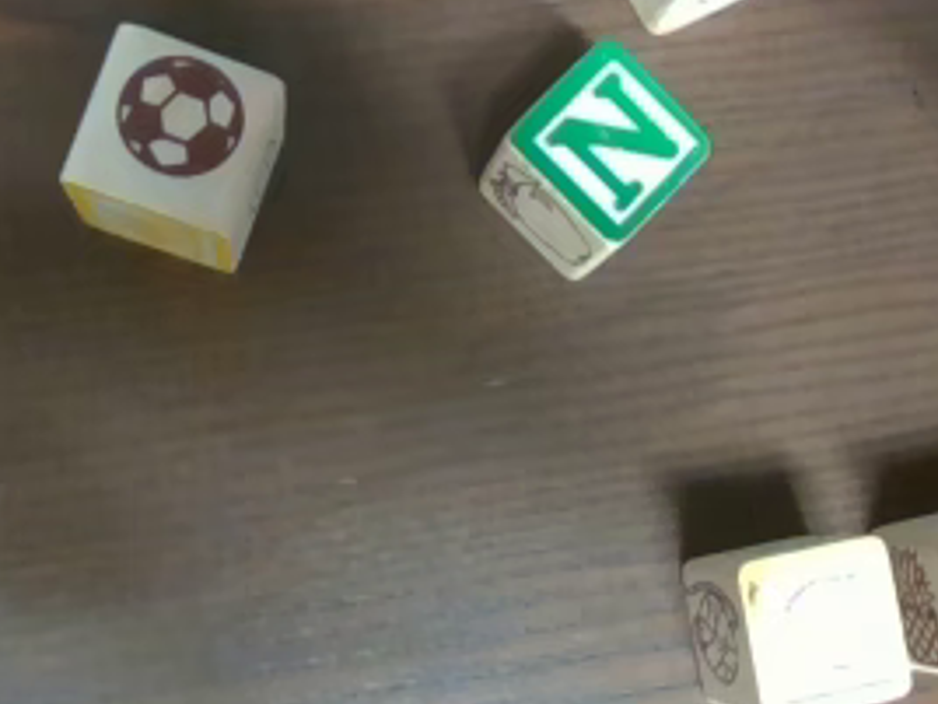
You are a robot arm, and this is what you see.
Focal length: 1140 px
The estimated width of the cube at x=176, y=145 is 32 mm.
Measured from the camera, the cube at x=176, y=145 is 193 mm away.
